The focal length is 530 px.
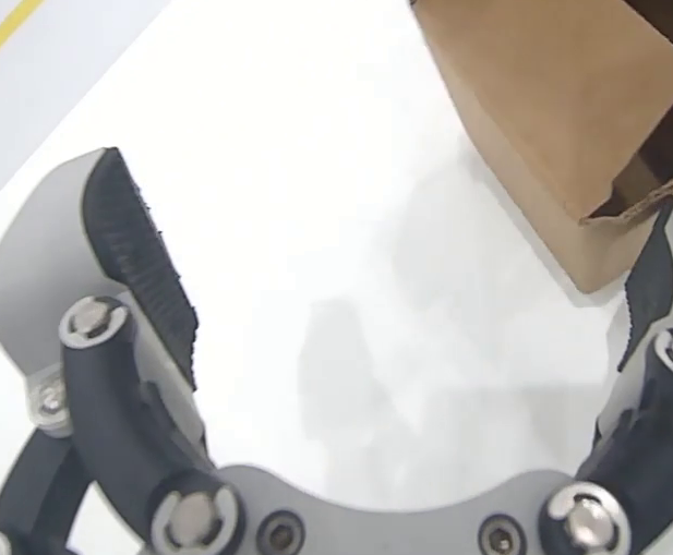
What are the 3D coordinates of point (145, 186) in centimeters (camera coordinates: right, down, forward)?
(-10.0, -4.7, 27.7)

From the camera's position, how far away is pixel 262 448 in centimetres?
22.4

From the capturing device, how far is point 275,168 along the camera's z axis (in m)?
0.247

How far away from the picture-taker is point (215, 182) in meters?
0.260

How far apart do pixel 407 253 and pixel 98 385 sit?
0.487 feet

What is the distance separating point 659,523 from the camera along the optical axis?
71mm

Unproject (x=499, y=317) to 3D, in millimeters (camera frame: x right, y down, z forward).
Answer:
(60, 15, 193)

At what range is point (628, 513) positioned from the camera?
0.071 m

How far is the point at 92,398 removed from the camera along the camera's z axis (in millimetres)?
79

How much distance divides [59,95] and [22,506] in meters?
1.570

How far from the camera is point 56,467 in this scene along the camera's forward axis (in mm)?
85

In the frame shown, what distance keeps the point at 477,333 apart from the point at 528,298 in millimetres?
23

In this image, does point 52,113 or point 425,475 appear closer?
point 425,475

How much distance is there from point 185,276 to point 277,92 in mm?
100

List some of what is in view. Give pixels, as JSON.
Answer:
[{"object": "half-folded carton", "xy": [648, 51]}]

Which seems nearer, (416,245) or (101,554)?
(416,245)

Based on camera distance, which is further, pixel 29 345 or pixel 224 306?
pixel 224 306

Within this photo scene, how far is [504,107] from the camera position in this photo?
0.122 meters
